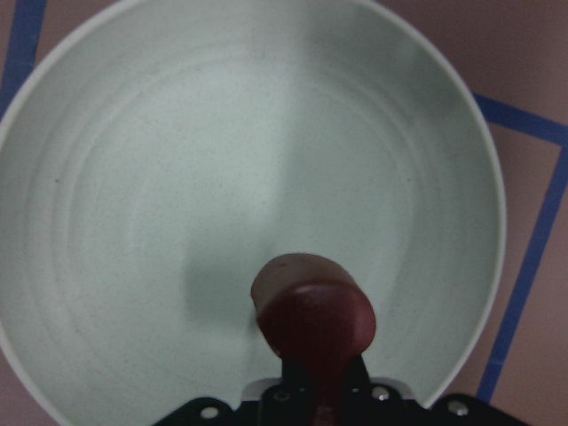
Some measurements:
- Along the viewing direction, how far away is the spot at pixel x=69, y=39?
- 0.130 meters
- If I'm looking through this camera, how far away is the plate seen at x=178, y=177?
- 0.165 meters
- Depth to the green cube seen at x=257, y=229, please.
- not found
